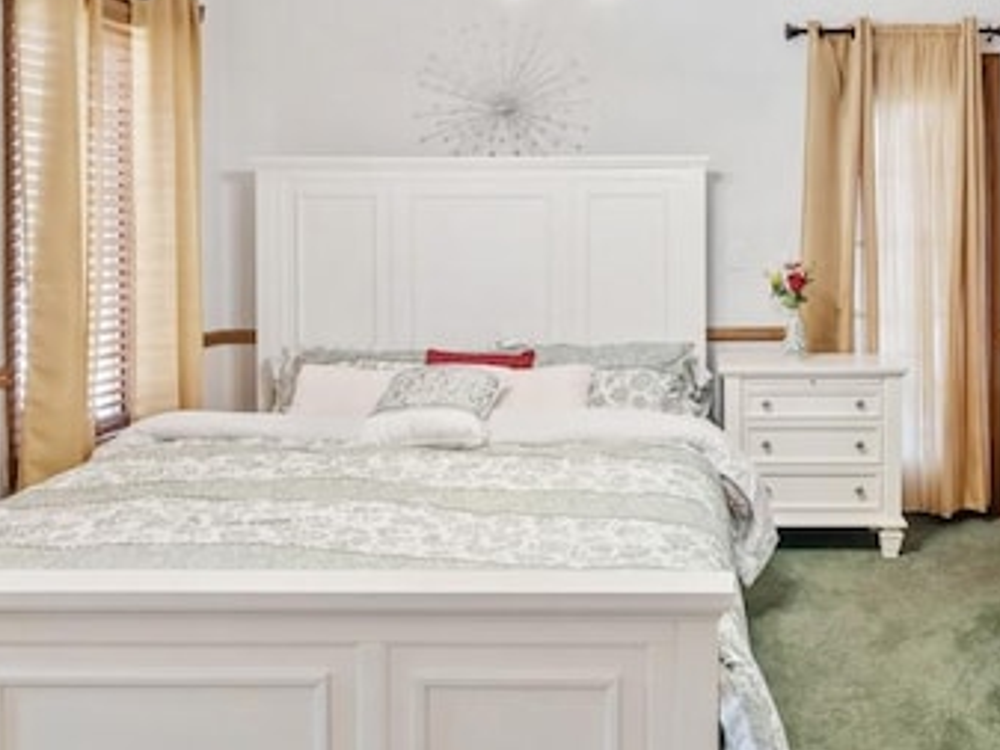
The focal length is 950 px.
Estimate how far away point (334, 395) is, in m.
3.500
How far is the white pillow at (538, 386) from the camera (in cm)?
347.3
